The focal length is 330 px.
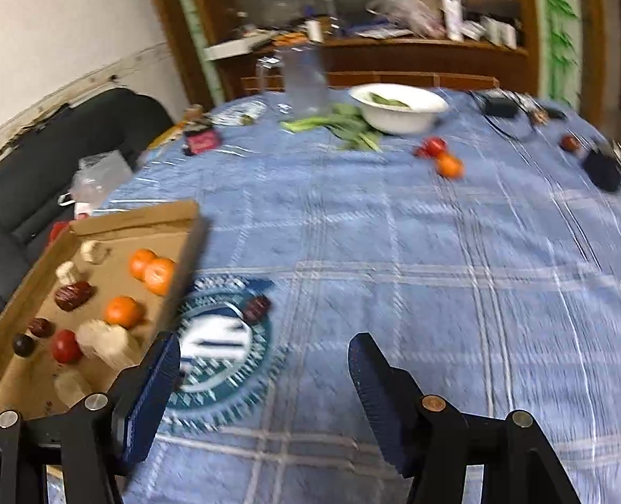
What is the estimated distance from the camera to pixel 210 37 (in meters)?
1.108

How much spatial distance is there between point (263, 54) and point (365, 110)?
0.826 metres

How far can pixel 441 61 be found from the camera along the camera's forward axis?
809 millimetres

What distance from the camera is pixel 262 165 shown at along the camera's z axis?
1.439ft

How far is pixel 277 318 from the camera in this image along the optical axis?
254 millimetres

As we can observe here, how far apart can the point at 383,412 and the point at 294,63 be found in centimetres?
52.9

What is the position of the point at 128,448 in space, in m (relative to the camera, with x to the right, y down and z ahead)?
(-0.042, 0.049, 0.060)

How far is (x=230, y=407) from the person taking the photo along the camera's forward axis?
0.653 feet

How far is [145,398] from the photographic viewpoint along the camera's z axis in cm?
7.5

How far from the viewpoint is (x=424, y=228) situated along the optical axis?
305 mm

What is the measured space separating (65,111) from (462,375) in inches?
58.02

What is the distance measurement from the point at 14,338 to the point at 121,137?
111.6cm

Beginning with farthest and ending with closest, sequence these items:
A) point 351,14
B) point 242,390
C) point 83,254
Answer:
point 351,14, point 83,254, point 242,390

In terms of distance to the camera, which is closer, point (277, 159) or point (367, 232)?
point (367, 232)

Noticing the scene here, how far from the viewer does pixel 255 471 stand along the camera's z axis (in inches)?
6.43

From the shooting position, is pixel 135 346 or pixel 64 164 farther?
pixel 64 164

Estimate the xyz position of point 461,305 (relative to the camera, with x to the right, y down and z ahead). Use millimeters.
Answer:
(120, 42, 236)

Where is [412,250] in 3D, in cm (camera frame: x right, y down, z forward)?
(9.4, -0.2, 28.8)

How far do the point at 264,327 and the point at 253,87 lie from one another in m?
1.215

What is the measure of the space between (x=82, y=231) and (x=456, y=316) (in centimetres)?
43.6

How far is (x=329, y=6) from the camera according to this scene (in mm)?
924

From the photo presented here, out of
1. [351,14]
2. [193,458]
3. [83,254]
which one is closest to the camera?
[193,458]
